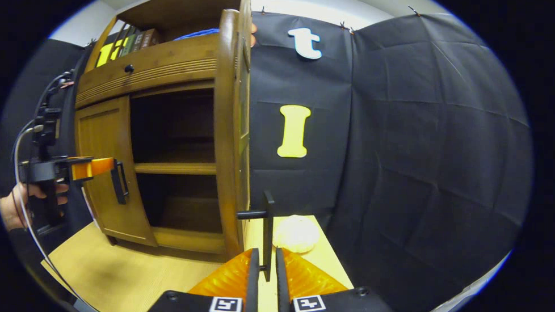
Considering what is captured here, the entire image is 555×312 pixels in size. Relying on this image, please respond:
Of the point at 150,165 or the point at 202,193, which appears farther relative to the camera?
the point at 202,193

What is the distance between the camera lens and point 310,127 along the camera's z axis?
3.411ft

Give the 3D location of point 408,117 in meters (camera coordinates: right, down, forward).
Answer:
(0.612, -0.215, 0.673)

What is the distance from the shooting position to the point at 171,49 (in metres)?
0.325

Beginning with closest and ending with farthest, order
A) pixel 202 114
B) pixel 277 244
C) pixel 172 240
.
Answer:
1. pixel 172 240
2. pixel 277 244
3. pixel 202 114

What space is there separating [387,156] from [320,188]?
49.4cm

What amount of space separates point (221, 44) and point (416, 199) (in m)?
0.911

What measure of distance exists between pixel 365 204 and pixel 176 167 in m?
0.959

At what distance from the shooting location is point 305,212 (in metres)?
1.149

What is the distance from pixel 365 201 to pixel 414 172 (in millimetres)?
370

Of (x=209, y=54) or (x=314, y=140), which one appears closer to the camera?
(x=209, y=54)

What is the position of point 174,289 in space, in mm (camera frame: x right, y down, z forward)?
(-297, 444, 329)

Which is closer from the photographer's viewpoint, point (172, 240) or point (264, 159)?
point (172, 240)

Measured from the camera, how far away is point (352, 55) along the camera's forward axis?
1.035 meters

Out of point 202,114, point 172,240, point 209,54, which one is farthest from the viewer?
point 202,114

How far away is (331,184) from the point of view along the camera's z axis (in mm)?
1151

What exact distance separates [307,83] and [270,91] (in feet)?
0.769

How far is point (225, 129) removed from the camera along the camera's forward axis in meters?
0.319

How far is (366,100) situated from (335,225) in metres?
0.960

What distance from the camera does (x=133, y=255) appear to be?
41.4cm

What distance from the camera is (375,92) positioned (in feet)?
2.889

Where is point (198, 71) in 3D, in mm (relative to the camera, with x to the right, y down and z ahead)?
(-170, -216, 337)

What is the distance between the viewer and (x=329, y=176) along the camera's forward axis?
1.138 meters
